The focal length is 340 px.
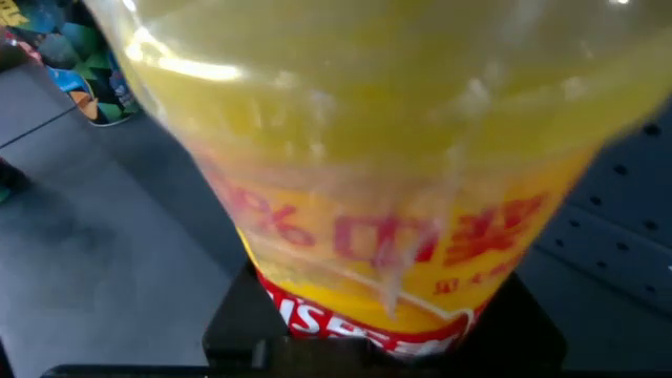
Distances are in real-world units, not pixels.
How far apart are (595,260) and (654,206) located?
0.054 meters

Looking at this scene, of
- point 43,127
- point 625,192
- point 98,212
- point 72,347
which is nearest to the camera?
point 625,192

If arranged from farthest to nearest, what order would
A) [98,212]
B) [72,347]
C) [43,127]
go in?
[43,127], [98,212], [72,347]

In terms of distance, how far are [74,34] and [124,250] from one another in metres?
0.202

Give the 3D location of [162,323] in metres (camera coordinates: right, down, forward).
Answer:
(-0.112, 0.088, 0.225)

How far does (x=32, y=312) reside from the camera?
0.239 meters

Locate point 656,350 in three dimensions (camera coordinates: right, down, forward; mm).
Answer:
(173, 86, 185)

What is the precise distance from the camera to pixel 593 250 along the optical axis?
0.203 m

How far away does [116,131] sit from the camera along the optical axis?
1.199 ft

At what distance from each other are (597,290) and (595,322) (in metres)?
0.022

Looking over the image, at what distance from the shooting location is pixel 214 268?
24.8 cm

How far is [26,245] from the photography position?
279mm

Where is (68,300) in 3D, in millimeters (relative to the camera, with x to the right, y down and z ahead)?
(-187, 78, 242)

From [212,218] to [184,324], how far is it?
0.085 m

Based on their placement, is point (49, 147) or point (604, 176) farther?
point (49, 147)

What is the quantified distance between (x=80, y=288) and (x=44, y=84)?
0.361m

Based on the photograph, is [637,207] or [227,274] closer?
[637,207]

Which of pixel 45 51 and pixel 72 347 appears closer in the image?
pixel 72 347

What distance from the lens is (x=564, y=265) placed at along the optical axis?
0.220m

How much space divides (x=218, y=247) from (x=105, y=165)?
16.9cm

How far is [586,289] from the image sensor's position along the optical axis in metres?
0.209

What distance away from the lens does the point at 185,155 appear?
32.9 cm

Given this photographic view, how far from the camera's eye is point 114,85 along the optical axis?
1.140 feet
